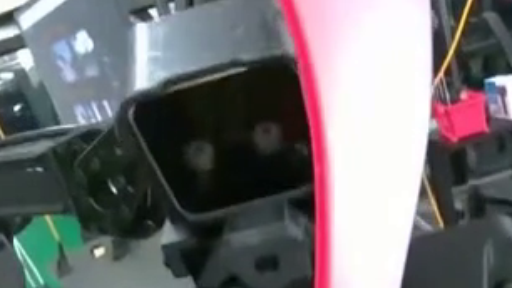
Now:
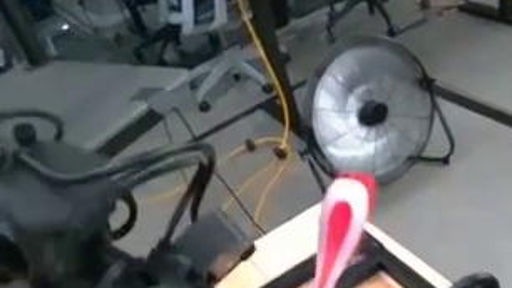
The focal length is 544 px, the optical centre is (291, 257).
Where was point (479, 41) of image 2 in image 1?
out of view
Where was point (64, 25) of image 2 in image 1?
hidden
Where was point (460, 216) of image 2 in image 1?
out of view
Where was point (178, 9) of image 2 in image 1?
hidden
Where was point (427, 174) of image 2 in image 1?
out of view
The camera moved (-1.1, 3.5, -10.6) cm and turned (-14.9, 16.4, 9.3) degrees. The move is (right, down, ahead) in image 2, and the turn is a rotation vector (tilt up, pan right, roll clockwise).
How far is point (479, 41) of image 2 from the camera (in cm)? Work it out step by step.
Match in image 1: out of view, so can't triangulate
Estimated depth ≈ 284.9 cm
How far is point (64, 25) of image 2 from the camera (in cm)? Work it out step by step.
Match in image 1: hidden, so can't triangulate
Estimated depth ≈ 346.4 cm
